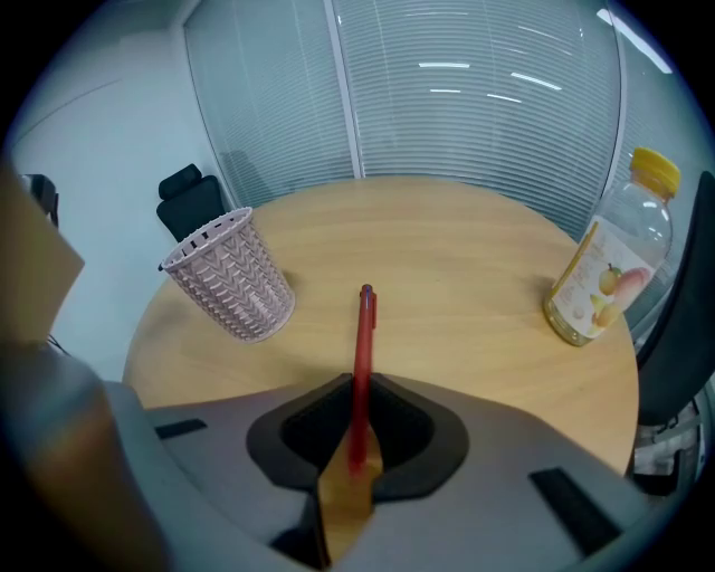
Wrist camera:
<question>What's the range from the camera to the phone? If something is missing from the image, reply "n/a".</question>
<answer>n/a</answer>
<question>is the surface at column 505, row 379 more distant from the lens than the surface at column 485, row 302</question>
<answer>no</answer>
